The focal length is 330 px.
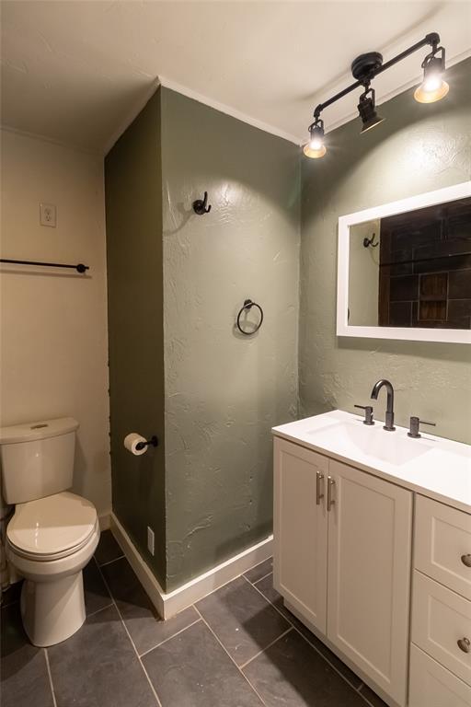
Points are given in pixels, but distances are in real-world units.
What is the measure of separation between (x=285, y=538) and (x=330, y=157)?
187 cm

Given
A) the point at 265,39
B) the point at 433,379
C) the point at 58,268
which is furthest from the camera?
the point at 58,268

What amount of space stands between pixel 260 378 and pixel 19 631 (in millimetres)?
1565

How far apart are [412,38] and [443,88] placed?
29cm

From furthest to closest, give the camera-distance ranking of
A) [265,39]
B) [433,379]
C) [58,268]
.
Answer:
[58,268] > [433,379] > [265,39]

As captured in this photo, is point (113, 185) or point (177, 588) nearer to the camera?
point (177, 588)

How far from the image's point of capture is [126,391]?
185cm

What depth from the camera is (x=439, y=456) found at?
1214 mm

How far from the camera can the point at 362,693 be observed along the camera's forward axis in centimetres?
121

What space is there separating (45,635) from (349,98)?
2.67 meters

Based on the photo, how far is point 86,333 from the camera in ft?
6.56

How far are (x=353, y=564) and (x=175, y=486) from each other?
79 centimetres

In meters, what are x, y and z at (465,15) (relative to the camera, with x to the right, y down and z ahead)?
(0.76, -1.12, 1.10)

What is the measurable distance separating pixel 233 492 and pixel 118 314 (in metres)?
1.16

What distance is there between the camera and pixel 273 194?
1789 mm

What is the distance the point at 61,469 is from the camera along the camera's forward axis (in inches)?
69.2

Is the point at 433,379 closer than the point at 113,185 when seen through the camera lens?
Yes

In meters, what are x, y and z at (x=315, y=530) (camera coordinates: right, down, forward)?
(0.32, 0.70, 1.33)

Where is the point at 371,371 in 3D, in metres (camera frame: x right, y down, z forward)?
(0.66, 0.09, 1.62)

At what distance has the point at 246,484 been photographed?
1.79 metres

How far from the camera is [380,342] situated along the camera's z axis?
1577 millimetres

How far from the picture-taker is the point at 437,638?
0.97 meters

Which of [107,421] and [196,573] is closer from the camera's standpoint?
[196,573]
